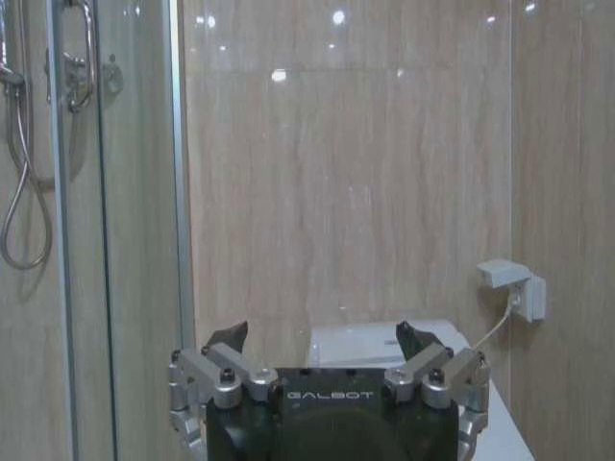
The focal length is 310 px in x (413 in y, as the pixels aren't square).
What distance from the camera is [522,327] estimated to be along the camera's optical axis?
101.5 centimetres

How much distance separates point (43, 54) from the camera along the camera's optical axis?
1.01 metres

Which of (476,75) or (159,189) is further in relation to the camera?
(476,75)

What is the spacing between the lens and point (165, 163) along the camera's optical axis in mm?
958

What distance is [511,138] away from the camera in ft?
3.43

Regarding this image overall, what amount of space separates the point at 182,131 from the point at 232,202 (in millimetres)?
230

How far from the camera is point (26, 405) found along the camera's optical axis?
104.7cm

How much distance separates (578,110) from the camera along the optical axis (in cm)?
80.3

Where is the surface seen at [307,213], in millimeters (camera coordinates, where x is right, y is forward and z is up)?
(-4, 1047, 54)

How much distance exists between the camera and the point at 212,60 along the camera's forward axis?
105.9 centimetres

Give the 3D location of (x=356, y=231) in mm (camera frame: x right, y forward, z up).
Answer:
(164, 1051, 8)

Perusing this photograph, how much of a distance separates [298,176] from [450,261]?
1.837ft

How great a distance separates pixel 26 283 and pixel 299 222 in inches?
36.09

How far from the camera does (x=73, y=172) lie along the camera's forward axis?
59.7cm

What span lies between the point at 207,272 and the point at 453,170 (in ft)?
2.85

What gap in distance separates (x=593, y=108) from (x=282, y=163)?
84.5 cm

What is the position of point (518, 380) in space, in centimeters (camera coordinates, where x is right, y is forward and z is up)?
(70.2, 103.1, -36.4)

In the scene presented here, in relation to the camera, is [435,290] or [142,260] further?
[435,290]

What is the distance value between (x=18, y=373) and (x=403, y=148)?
1.40 meters

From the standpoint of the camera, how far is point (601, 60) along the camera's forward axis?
0.75 m

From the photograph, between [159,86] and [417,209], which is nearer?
[159,86]
